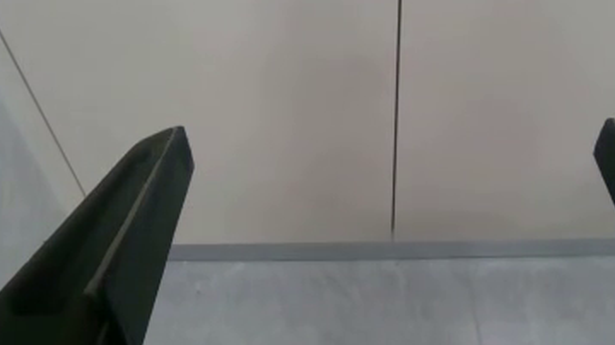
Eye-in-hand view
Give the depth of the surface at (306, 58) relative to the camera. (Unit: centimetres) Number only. 55.4
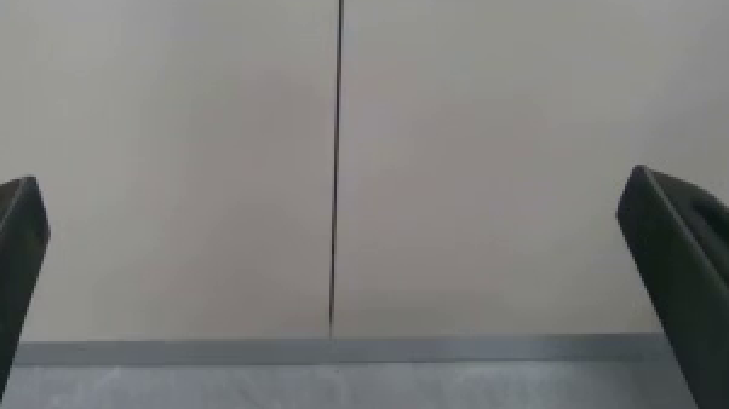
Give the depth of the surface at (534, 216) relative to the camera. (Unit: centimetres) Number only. 68.1
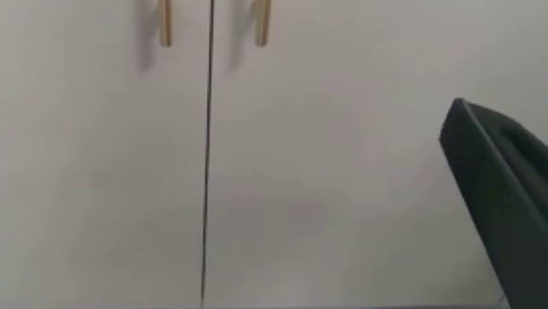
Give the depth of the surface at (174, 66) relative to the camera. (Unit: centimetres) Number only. 57.1
